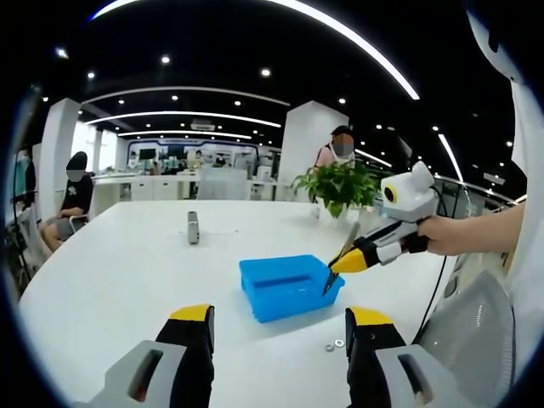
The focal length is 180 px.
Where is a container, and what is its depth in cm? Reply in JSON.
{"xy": [286, 288], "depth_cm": 34.3}
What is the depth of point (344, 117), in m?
2.98
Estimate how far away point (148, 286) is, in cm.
25.9
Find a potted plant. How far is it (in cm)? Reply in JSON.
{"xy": [340, 183], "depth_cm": 68.8}
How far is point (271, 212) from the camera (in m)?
0.96
